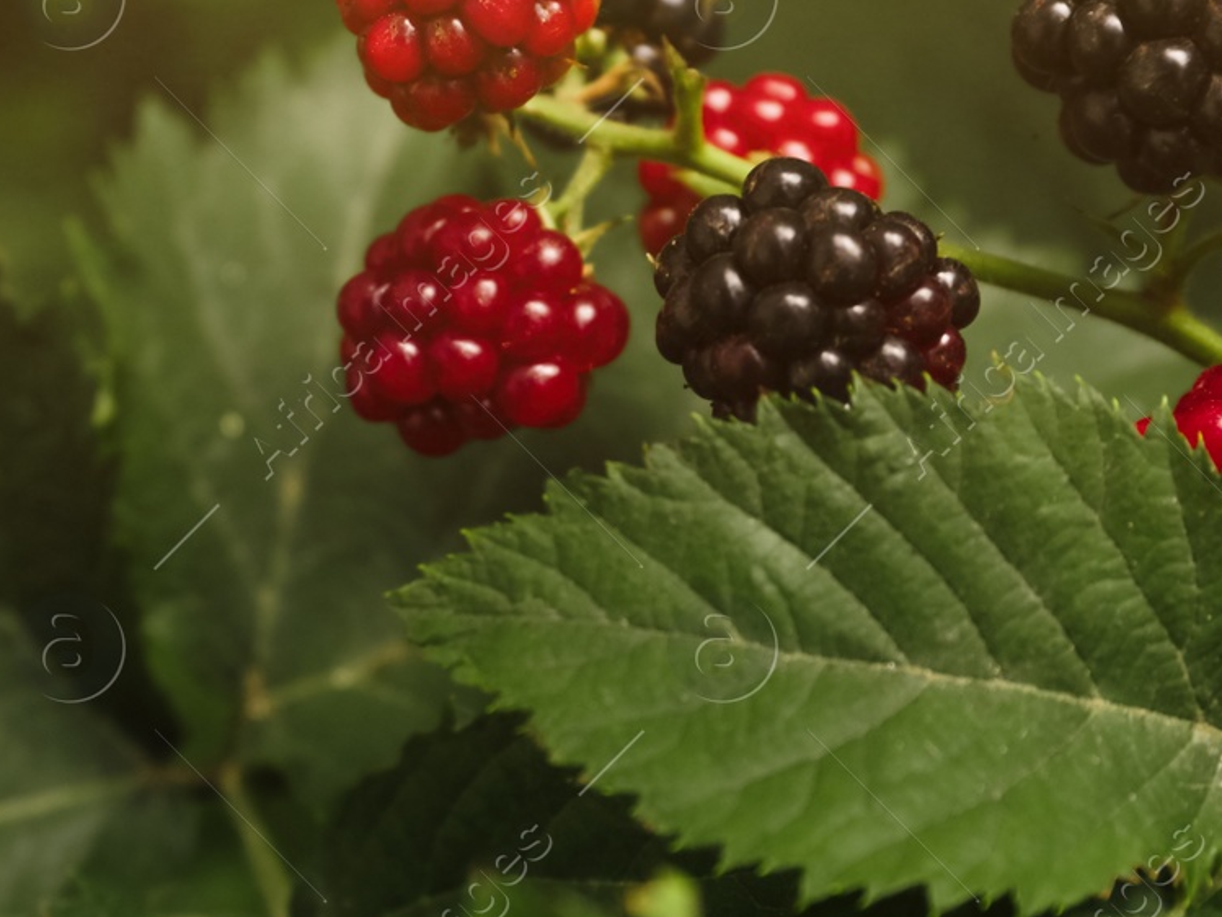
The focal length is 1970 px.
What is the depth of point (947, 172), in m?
0.157
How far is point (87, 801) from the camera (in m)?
0.170
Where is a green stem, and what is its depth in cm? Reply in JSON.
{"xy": [1062, 286], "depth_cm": 12.8}
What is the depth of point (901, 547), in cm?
12.0
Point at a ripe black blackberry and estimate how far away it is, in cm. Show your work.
Pixel: (808, 292)
Edge pixels: (653, 279), (978, 301)
Span in the image = √((978 − 653)² + (301 − 279)²) = 326 px
Physical span ≈ 1.9 cm
Distance from the camera = focal length × physical span ÷ span in the image = 1970 × 1.9 ÷ 326 = 11.5 cm
